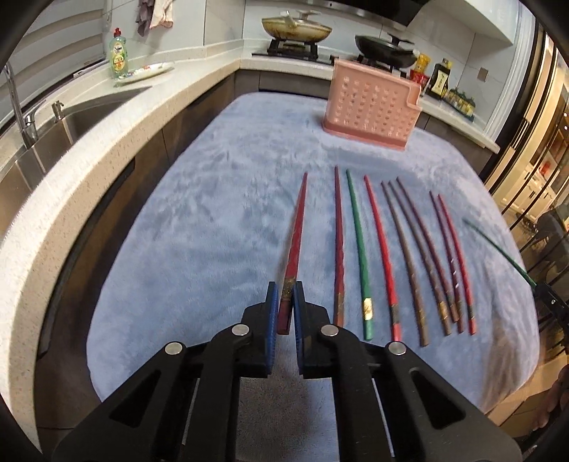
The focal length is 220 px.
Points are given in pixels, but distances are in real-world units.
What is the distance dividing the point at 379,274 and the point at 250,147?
26.2 centimetres

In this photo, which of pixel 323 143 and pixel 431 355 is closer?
pixel 431 355

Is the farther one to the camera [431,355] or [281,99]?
[281,99]

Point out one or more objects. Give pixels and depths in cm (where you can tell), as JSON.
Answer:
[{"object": "pink perforated utensil holder", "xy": [372, 107], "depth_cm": 33.3}, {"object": "steel sink", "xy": [82, 117]}, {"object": "blue cloth", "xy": [213, 220], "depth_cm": 23.0}, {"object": "dark red chopstick", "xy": [296, 231], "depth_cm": 22.5}, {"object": "faucet", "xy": [20, 107]}, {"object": "green dish-soap bottle", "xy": [119, 53]}]

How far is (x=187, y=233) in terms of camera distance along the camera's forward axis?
21.5 cm

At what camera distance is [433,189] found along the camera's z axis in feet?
1.053

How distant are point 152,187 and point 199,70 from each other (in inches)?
14.24

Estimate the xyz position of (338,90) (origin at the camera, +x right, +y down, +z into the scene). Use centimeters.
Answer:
(9.2, -24.7, 31.9)

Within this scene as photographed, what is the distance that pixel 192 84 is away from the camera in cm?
35.0

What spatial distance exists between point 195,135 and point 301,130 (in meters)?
0.272

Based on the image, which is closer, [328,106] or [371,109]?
[371,109]

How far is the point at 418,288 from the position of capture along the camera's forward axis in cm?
19.8

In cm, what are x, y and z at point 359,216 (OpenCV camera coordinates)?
(9.0, -1.7, 25.6)

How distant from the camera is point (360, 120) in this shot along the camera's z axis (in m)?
0.355

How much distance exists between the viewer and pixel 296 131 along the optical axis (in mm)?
376

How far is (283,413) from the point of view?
0.125 m

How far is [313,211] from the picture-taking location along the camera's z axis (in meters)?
0.254

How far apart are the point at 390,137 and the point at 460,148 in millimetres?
775
